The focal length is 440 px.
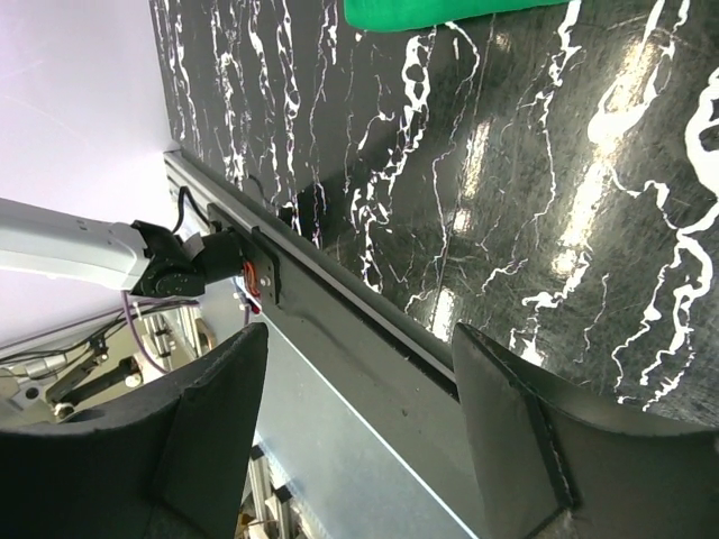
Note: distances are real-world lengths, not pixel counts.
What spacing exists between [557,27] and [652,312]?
143 mm

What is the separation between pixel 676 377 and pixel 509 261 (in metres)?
0.103

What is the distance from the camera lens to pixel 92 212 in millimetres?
748

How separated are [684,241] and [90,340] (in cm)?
91.5

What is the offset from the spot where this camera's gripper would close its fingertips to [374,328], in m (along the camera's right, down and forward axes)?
(0.012, 0.031, 0.263)

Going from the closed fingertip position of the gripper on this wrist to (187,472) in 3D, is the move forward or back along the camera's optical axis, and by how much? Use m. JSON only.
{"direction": "back", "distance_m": 0.068}

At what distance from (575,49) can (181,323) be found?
1.073 m

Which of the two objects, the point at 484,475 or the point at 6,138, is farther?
the point at 6,138

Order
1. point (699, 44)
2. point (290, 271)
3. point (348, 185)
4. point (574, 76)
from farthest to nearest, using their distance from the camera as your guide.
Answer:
point (290, 271) > point (348, 185) > point (574, 76) > point (699, 44)

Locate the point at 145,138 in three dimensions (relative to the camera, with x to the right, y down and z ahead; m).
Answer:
(-0.371, -0.230, 0.740)

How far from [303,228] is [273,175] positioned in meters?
0.070

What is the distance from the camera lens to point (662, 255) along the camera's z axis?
20.0cm

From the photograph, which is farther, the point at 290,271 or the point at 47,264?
the point at 290,271

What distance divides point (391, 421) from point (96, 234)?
1.146ft

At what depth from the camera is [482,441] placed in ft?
0.371

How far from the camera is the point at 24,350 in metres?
0.757

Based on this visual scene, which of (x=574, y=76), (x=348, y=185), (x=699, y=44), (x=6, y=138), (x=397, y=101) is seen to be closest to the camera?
(x=699, y=44)

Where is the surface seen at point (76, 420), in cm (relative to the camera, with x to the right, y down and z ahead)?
(-4.6, 2.3, 6.9)

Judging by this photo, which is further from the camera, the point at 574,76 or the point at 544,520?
the point at 574,76

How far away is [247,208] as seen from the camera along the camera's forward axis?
559mm

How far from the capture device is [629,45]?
18.5 centimetres

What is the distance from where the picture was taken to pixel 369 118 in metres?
0.329

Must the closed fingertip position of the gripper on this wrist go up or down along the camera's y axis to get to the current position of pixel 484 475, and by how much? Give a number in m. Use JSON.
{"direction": "down", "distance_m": 0.032}

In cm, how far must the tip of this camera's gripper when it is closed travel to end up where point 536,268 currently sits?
14.8

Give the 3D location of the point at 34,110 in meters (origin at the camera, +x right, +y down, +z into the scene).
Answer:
(-0.479, -0.238, 0.632)

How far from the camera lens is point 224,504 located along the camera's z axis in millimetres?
102

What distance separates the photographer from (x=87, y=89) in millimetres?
655
